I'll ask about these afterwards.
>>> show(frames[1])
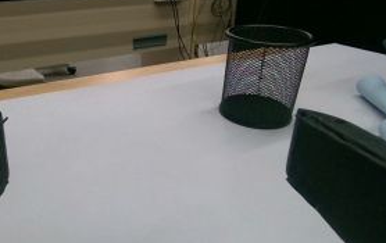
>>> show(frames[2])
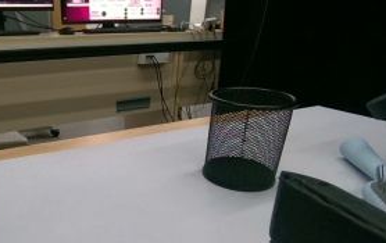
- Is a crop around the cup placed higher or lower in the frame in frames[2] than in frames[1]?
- Lower
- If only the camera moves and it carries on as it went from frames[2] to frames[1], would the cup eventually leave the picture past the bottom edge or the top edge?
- The top edge
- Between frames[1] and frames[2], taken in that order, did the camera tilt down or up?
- Up
